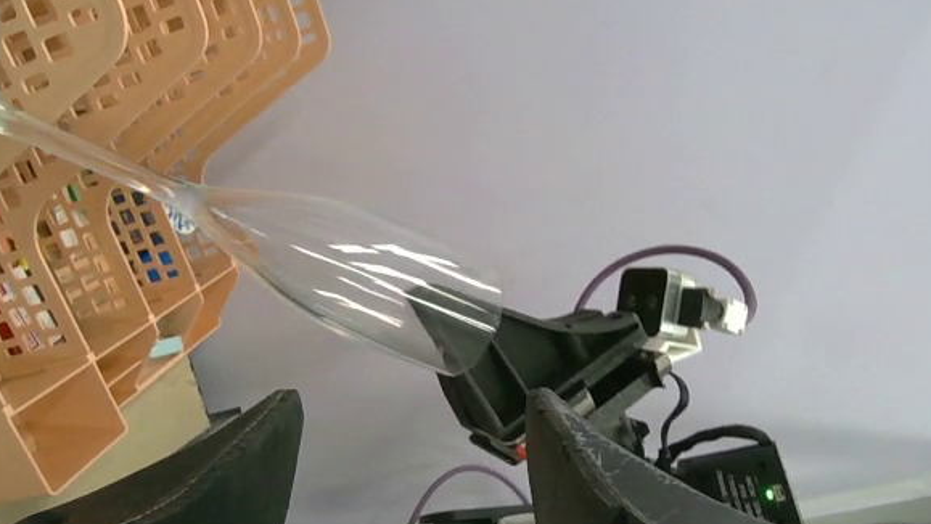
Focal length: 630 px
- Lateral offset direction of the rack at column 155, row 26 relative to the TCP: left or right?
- Left
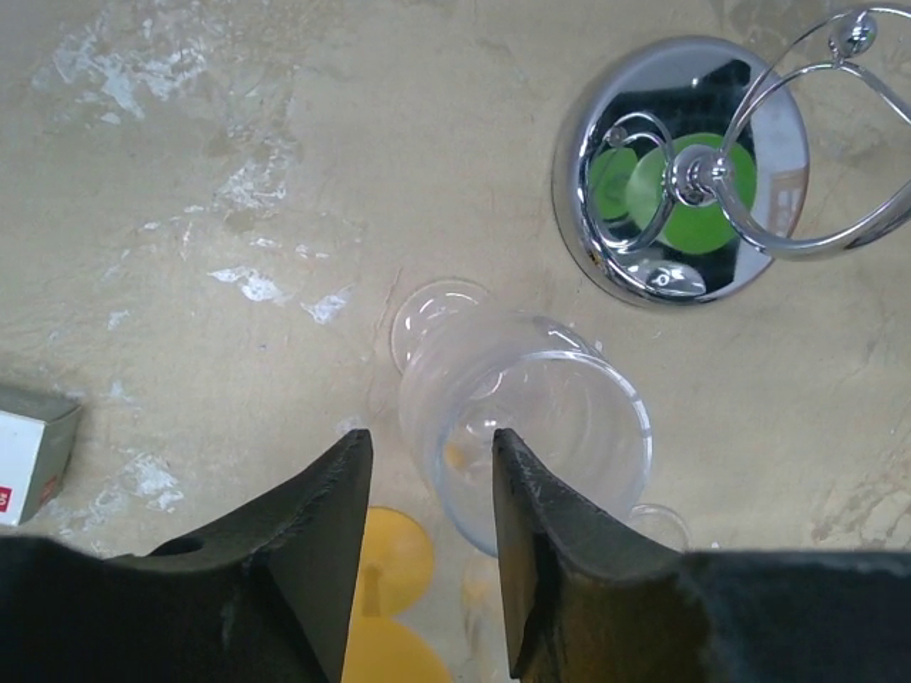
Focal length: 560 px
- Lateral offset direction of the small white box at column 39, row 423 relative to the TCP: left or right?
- Left
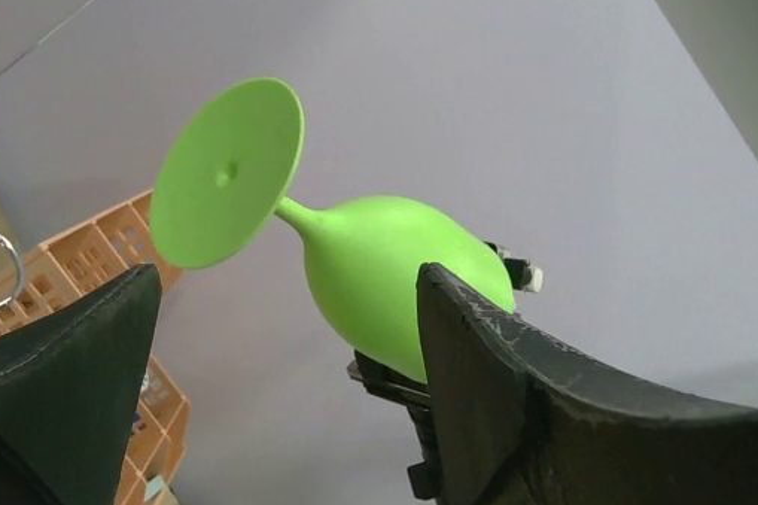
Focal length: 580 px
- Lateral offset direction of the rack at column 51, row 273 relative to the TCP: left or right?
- Left
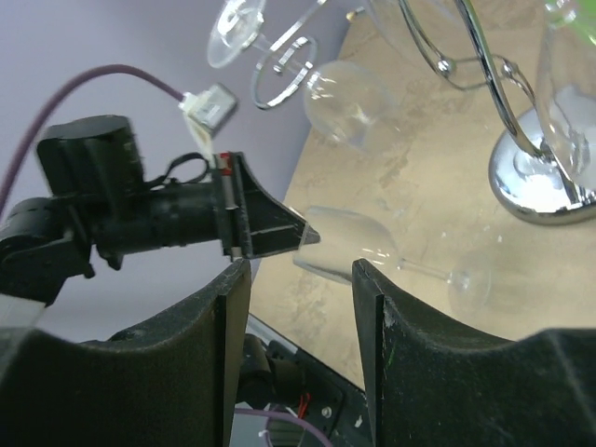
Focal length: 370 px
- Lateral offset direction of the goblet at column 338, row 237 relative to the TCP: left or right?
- Right
